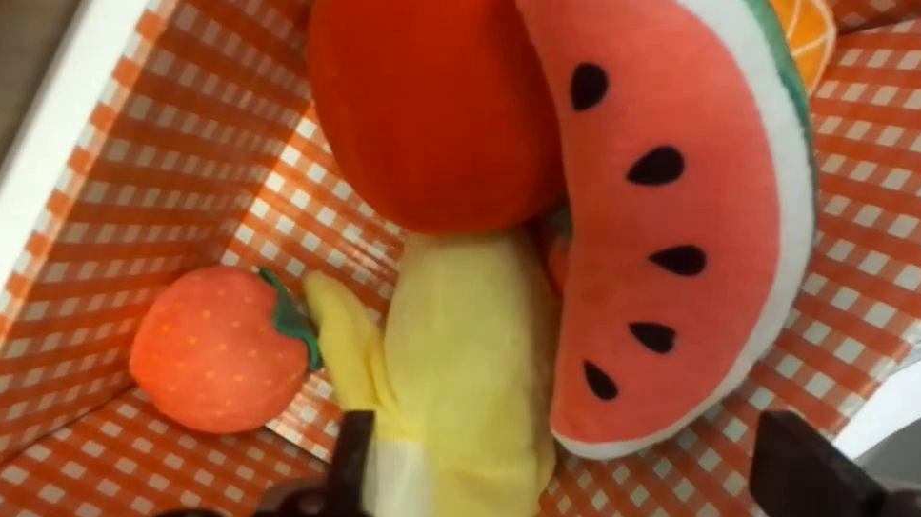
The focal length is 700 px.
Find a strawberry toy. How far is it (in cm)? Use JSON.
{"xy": [227, 355], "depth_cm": 20.8}
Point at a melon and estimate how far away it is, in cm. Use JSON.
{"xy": [675, 87], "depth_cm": 13.5}
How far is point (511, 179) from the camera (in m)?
0.18
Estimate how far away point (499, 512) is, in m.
0.20
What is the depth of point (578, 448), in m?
0.20
